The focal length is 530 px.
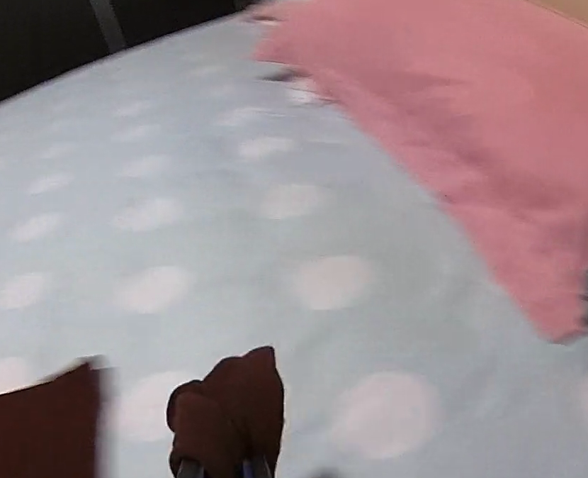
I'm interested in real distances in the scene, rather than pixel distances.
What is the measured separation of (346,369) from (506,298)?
0.466 ft

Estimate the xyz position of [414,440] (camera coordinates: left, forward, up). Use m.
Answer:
(-0.079, 0.315, -0.124)

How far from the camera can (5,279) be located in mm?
584

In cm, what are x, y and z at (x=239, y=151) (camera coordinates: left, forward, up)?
(7.0, 69.7, 11.7)

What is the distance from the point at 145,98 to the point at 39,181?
0.954 feet

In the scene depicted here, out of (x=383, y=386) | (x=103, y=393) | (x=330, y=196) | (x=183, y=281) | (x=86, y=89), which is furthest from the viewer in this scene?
(x=86, y=89)

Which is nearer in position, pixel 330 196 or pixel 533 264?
pixel 533 264

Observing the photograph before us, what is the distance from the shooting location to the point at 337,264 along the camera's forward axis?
46.9cm

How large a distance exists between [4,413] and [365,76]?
0.58m

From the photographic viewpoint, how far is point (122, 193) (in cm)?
67.8

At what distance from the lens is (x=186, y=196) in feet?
2.07

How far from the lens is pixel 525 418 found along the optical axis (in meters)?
0.31

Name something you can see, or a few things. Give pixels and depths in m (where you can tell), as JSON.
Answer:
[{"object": "pink pillow", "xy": [504, 125], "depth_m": 0.473}, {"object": "sleeve", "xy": [227, 423]}]

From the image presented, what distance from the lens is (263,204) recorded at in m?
0.58

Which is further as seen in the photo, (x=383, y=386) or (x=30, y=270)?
(x=30, y=270)

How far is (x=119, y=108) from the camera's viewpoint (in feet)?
3.25

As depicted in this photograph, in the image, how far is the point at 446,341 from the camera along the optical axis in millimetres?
374

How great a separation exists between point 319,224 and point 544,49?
12.40 inches
